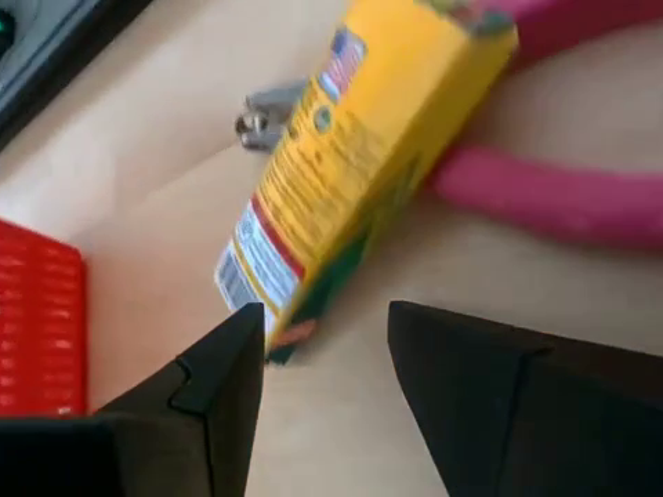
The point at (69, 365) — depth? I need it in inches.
7.5 in
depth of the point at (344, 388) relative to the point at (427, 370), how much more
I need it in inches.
1.6 in
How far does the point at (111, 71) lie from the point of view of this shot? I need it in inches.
9.0 in
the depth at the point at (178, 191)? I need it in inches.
7.1 in
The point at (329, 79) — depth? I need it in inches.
4.5 in
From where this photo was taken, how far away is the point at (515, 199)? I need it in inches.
3.8 in
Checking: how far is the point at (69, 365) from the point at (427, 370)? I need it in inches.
6.8 in
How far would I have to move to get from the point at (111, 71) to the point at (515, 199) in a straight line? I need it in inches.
8.7 in
